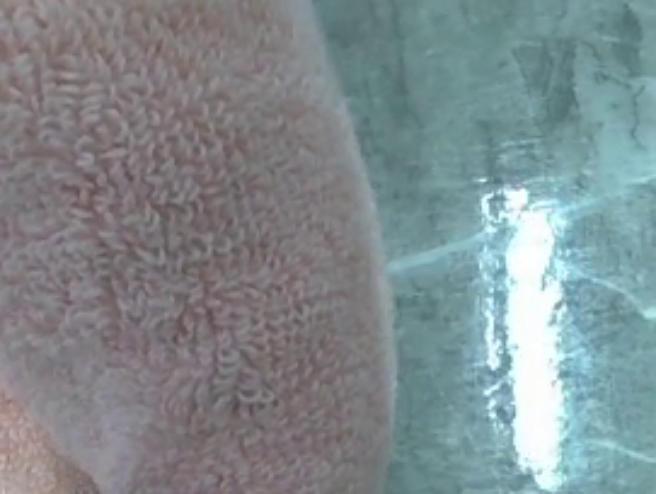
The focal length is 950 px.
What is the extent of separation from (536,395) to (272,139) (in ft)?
0.251

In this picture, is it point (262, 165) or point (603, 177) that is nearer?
point (262, 165)

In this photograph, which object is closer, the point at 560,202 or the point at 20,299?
the point at 20,299

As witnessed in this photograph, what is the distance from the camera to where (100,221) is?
105 millimetres

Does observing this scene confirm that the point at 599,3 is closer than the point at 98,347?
No

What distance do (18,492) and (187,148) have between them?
0.054 meters

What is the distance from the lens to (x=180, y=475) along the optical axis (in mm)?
102

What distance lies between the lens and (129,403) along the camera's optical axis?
105 millimetres

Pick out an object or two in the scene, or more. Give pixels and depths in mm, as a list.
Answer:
- towel (22, 151): 106 mm

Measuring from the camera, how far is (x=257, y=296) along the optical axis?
104 mm

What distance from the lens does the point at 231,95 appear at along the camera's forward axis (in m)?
0.108

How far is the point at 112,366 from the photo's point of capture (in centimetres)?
10.6

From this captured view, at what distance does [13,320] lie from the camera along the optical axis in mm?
109

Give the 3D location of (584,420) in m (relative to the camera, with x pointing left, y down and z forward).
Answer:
(-0.044, 0.030, 0.162)

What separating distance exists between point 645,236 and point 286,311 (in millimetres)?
77

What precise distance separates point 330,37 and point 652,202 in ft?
0.189

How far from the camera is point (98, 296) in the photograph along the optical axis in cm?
10.6

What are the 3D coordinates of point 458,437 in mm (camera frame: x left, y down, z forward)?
(-23, 33, 162)
